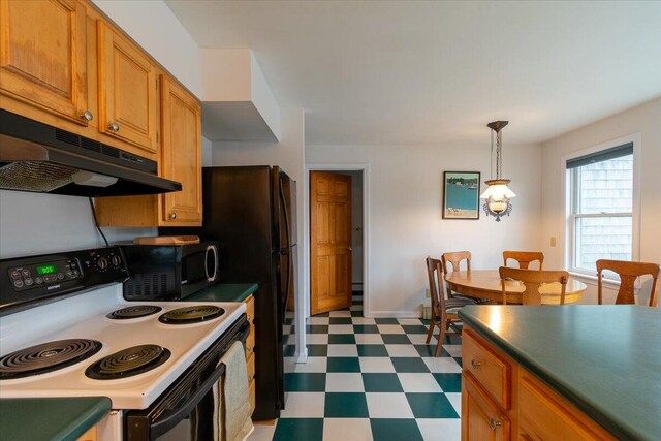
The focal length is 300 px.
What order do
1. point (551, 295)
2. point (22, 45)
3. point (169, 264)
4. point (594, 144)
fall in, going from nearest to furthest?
point (22, 45) < point (169, 264) < point (551, 295) < point (594, 144)

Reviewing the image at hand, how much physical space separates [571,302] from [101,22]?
3284 mm

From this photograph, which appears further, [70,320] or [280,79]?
[280,79]

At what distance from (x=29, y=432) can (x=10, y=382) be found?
0.89 feet

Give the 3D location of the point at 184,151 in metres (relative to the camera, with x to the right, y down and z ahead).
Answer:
(-0.81, -0.38, 1.65)

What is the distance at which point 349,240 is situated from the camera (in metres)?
4.60

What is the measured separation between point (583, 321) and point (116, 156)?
1862 millimetres

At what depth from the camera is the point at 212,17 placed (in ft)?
4.95

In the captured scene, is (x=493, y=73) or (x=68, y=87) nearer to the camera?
(x=68, y=87)

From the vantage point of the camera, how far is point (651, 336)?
102cm

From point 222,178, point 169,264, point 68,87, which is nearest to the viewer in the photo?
point 68,87

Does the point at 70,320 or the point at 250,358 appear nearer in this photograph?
the point at 70,320

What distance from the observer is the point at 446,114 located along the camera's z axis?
2.87 metres

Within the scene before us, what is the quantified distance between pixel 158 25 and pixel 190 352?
56.3 inches

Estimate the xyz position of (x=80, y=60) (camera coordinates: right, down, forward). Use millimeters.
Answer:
(-819, -523, 980)

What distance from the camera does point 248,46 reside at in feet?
5.82

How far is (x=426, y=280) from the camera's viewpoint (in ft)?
12.9

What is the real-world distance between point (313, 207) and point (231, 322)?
2.73 metres

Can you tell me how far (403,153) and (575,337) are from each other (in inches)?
126

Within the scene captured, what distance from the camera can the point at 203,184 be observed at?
191 cm

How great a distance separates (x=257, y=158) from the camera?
2.63m

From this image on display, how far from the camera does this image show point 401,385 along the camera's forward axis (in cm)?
233

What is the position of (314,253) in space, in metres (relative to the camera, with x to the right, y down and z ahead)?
(-0.21, 0.44, 4.00)
